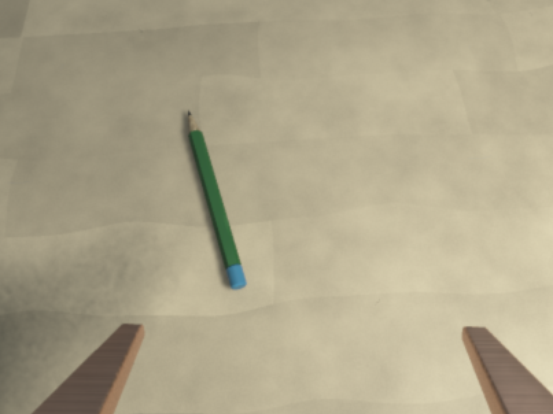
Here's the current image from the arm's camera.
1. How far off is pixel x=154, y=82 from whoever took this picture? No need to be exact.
35 cm
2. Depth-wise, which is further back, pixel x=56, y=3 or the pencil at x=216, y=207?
Pixel x=56, y=3
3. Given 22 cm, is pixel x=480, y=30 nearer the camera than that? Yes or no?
No
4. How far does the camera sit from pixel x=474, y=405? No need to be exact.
27 cm
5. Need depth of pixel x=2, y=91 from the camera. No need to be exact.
35 cm
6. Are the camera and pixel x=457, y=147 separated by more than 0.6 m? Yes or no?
No
